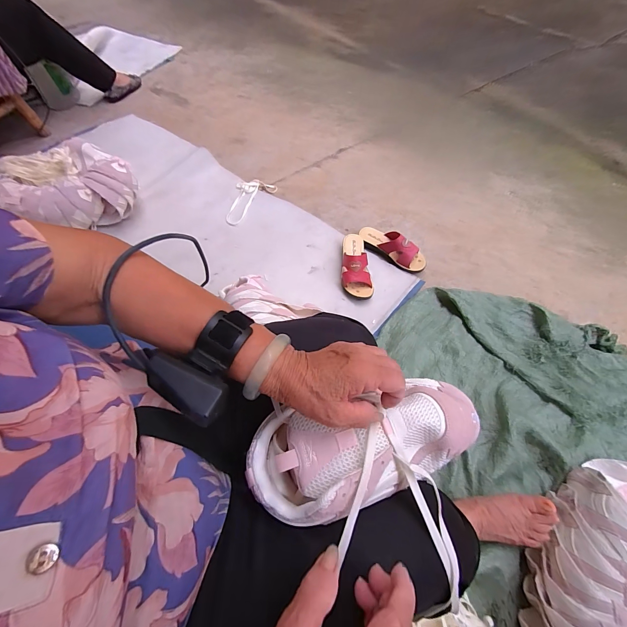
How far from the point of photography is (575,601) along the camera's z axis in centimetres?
47.8

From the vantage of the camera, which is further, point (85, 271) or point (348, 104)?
point (348, 104)

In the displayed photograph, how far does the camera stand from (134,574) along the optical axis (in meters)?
0.229

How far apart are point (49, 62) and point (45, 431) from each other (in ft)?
6.189

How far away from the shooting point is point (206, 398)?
0.246m

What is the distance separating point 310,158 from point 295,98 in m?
0.516

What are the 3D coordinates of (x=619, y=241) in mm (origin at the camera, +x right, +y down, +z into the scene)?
(1000, -239, 999)

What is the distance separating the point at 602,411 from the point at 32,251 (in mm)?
1024

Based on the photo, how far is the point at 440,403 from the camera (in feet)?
1.034

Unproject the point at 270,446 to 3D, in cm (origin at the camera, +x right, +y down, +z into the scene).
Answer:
(-4.7, 14.6, 34.3)

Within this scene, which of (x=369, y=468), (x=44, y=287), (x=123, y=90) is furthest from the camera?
(x=123, y=90)

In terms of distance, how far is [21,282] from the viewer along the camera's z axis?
7.91 inches

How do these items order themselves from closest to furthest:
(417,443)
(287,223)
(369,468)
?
1. (369,468)
2. (417,443)
3. (287,223)

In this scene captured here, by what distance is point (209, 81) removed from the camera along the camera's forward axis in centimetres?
153.2

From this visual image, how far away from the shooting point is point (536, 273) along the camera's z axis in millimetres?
938

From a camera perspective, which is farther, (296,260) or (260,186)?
(260,186)

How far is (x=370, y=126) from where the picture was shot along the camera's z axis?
134.3cm

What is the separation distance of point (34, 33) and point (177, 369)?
1.782 m

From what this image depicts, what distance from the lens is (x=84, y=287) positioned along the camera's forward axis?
24.6cm

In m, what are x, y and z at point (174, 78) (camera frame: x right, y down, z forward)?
(-0.723, -1.226, 1.578)

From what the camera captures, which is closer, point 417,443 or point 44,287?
point 44,287

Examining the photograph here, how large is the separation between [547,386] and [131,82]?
2.117 metres

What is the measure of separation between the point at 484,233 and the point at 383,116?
0.784m
